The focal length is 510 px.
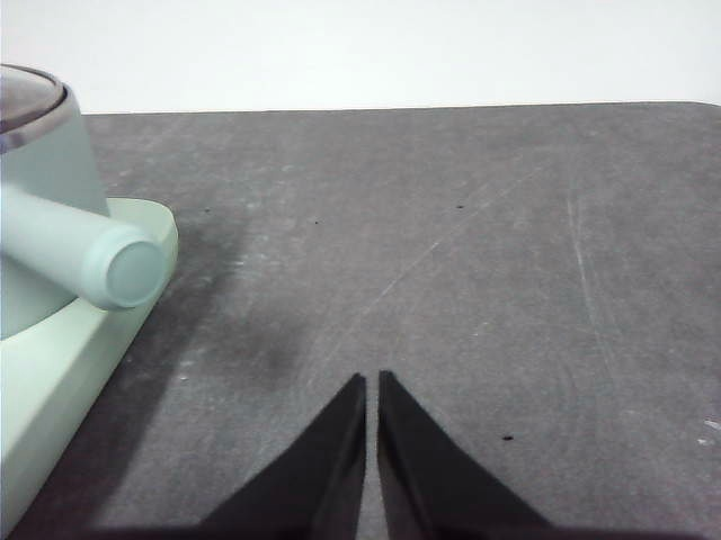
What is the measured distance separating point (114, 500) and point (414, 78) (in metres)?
0.583

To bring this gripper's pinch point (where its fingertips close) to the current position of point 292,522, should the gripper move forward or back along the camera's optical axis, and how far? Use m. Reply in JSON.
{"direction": "back", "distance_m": 0.056}

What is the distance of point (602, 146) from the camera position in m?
0.559

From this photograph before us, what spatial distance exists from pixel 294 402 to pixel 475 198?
0.272 meters

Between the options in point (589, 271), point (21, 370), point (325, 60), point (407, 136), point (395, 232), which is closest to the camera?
point (21, 370)

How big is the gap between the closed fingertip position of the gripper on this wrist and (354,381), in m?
0.011

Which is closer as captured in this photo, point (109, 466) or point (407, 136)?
point (109, 466)

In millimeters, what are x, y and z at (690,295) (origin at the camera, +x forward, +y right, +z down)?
(338, 212, 18)

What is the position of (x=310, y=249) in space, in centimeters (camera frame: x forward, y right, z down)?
(39.7, -4.6, -1.5)

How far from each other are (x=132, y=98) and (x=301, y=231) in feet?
1.404

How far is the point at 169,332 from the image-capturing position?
1.046 ft

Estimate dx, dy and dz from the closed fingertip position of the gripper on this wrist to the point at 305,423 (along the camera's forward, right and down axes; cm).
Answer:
(13.5, -3.3, 4.9)

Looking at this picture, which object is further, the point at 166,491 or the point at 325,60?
the point at 325,60

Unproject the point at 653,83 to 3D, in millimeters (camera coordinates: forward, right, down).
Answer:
(652, 363, -236)

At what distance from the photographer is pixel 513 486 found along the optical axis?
0.227 meters

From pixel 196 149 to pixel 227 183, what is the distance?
110 mm

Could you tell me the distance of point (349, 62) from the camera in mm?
651

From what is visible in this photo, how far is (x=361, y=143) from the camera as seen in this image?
58.6cm

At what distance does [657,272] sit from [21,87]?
0.408 meters

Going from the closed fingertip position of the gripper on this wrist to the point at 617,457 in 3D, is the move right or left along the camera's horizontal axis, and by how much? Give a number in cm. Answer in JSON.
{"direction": "right", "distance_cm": 11.5}

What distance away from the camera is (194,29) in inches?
25.07

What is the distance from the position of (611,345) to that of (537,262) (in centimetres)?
9.1

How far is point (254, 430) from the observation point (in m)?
0.255

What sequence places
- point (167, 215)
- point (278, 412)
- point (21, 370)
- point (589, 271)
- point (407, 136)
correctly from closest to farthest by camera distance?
point (21, 370) < point (278, 412) < point (167, 215) < point (589, 271) < point (407, 136)

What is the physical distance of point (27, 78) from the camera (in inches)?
10.95

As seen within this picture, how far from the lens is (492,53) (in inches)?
25.11
